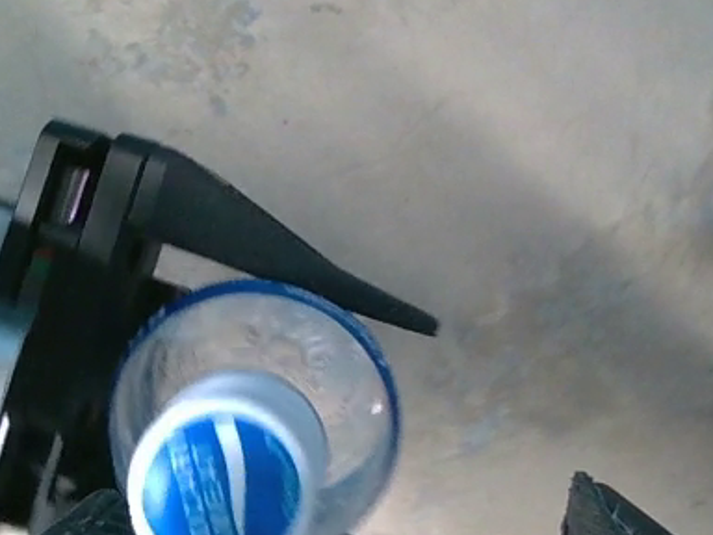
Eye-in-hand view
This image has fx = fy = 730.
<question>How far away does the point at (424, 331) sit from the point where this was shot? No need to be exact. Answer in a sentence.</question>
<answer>From the viewpoint of this photo, the point at (424, 331) is 7 inches away.</answer>
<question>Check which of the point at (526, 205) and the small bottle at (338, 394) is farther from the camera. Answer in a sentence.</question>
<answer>Of the point at (526, 205) and the small bottle at (338, 394), the more distant from the viewpoint is the point at (526, 205).</answer>
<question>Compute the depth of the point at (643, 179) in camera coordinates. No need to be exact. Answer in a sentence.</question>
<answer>The depth of the point at (643, 179) is 16 inches.</answer>
